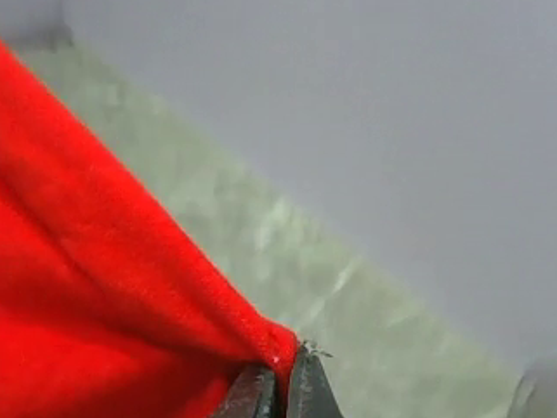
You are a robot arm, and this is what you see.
The camera sees the point at <191, 217> at a depth of 79.4 centimeters.
For the point at <361, 148> versus the point at <127, 132>, closer to the camera is the point at <361, 148>.
Of the two, the point at <188, 195> and the point at <491, 14>, the one nearest the camera is the point at <491, 14>.
